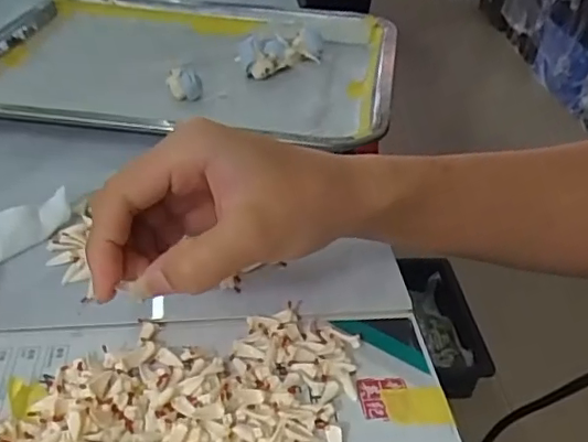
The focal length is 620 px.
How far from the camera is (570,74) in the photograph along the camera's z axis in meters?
2.658

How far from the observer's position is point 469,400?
44.70 inches

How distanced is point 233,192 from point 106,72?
0.351 meters

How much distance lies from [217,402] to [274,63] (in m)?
0.350

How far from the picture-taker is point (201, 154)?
9.73 inches

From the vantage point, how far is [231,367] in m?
0.280

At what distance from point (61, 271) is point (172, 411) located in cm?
11.5

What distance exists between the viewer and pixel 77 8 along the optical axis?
625mm

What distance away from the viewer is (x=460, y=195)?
0.986 feet

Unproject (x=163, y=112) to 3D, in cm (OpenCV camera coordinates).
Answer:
(-10.6, -8.8, 50.9)

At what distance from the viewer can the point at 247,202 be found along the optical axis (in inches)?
9.55

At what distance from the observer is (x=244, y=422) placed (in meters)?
0.253

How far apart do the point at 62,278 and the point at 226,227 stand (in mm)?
130

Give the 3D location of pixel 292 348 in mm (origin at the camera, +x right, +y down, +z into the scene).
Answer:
(-1, 59, 284)

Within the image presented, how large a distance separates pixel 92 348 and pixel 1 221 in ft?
0.337

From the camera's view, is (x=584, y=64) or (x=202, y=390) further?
(x=584, y=64)

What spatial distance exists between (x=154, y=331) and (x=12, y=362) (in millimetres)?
66

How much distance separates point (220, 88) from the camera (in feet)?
1.672

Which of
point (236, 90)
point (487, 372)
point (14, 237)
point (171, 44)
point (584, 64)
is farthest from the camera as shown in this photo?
point (584, 64)

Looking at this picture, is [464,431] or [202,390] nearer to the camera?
[202,390]

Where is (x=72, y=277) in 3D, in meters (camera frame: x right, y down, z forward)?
(-0.117, 0.030, 0.321)

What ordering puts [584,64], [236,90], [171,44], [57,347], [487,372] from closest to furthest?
[57,347] < [236,90] < [171,44] < [487,372] < [584,64]

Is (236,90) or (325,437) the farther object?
(236,90)
